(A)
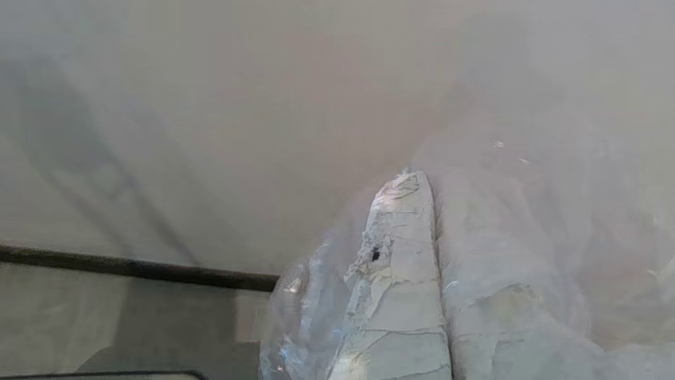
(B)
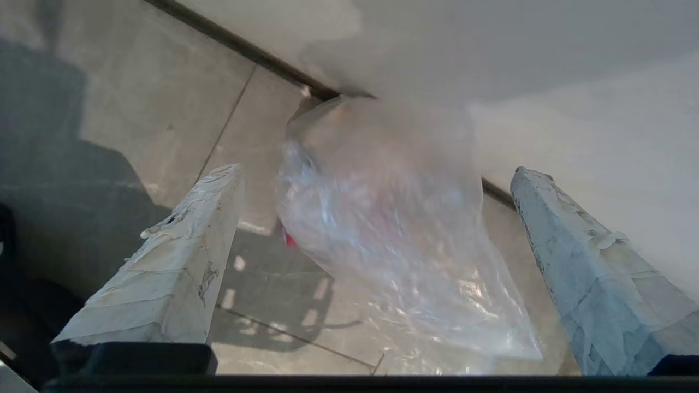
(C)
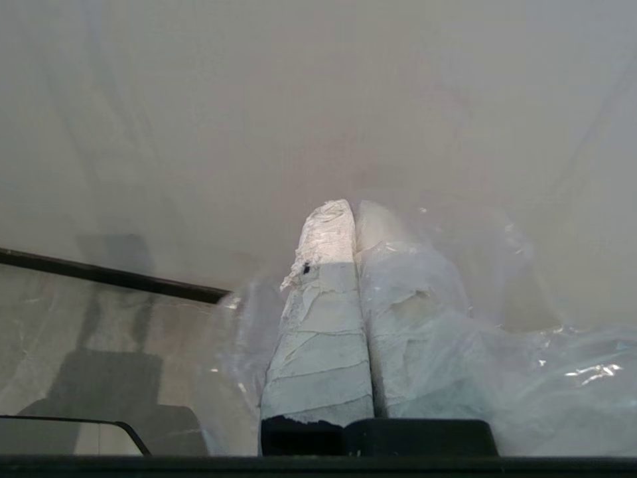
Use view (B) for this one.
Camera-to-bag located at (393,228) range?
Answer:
13.3 inches.
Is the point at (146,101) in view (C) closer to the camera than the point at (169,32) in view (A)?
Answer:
No.
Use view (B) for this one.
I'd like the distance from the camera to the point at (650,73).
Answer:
7.1 inches.
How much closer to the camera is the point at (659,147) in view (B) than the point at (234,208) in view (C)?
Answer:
16.7 inches.
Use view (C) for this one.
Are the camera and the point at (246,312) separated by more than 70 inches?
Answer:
No.
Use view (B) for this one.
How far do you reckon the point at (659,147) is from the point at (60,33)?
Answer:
26.7 inches.
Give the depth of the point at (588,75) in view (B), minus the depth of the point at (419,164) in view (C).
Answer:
-13.3 inches.
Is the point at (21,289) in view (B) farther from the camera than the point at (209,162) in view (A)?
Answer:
No.
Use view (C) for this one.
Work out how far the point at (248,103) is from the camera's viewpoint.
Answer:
20.4 inches.
